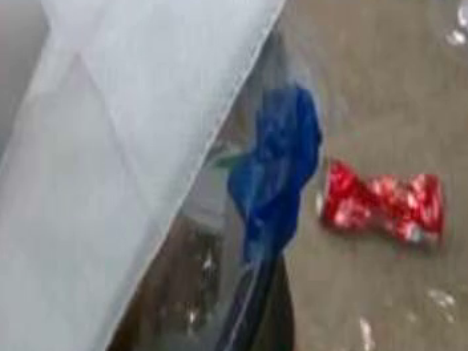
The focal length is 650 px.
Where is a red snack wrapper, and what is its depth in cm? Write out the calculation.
Pixel: (402, 208)
Opposite edges: (322, 194), (443, 212)
Apparent span = √((443 - 322)² + (212 - 194)²) = 122 px
Physical span ≈ 12.5 cm
Depth = focal length × physical span / apparent span = 650 × 12.5 / 122 = 66.6 cm
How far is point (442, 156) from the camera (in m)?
0.81
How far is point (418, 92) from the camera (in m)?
0.89
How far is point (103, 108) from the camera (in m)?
0.21
